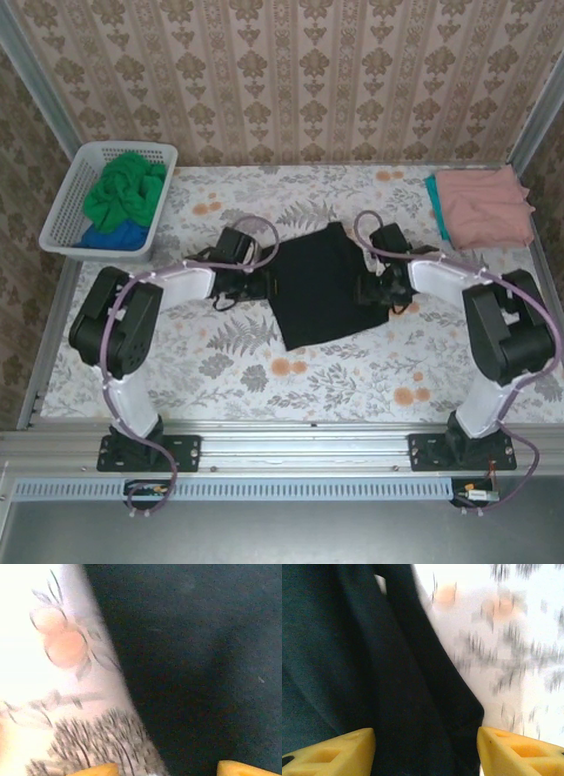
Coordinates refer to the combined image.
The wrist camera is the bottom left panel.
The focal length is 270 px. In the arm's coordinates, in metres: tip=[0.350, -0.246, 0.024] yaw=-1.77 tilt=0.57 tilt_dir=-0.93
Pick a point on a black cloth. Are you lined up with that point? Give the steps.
Black cloth: pixel (272, 630)
Spot straight below the gripper: (160, 766)
Offset right in the picture ≈ 0.045 m
Offset up in the picture ≈ 0.049 m
Picture right, in the arm's axes = (cos(yaw), sin(yaw)) = (cos(-1.77), sin(-1.77)) = (-0.198, -0.980)
Picture up, in the arm's axes = (-sin(yaw), cos(yaw)) = (0.980, -0.198)
Move = offset right × picture right + offset up × picture up = 0.045 × (-0.198, -0.980) + 0.049 × (0.980, -0.198) = (0.039, -0.054) m
Target = tip + move = (0.350, -0.246) + (0.039, -0.054) = (0.389, -0.300) m
Distance to move = √(0.039² + (-0.054)²) = 0.067 m
Lined up (within 0.02 m)? 0.067 ≥ 0.02, so no
